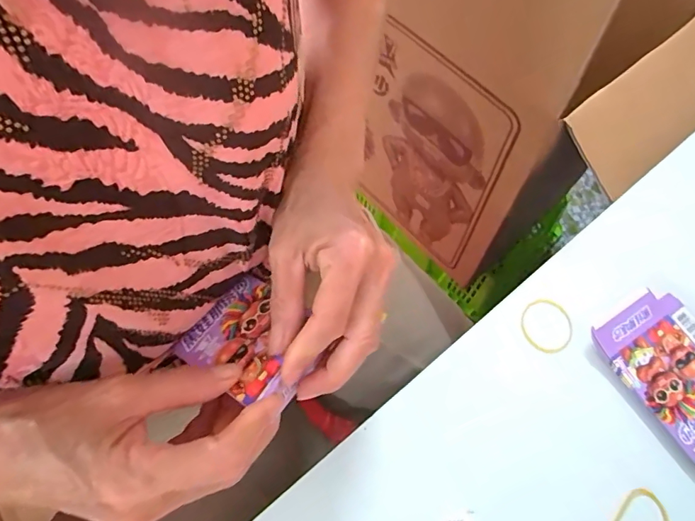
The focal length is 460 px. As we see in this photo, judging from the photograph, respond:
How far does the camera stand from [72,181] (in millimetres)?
194

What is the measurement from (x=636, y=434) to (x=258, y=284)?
29.4 centimetres

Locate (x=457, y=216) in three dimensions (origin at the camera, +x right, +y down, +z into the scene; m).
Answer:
(0.180, -0.072, 0.733)

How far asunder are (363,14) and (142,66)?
0.599ft

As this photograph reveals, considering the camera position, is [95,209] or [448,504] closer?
[95,209]

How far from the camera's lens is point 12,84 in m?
0.164

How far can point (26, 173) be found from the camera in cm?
18.2

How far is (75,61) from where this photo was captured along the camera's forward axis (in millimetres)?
171

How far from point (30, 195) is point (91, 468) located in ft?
0.380

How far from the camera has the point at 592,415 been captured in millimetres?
330

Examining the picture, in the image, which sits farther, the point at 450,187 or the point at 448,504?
the point at 450,187

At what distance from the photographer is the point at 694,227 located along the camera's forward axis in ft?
2.659

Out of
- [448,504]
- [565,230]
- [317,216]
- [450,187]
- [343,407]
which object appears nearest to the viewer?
[317,216]

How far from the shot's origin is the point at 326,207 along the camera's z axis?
258 mm

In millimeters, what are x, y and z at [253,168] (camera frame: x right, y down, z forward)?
(-46, -45, 231)

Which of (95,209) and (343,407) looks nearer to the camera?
(95,209)

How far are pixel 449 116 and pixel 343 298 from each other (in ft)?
1.452

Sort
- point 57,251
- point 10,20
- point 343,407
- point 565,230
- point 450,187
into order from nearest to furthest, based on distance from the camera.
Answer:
point 10,20, point 57,251, point 343,407, point 450,187, point 565,230

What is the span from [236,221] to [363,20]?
16.9cm

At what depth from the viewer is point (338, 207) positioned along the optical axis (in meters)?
0.261

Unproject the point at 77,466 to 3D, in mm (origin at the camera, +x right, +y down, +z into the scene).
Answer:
(-113, 87, 204)

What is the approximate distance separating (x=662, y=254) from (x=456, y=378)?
76.1 centimetres

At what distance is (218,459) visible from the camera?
20.9cm
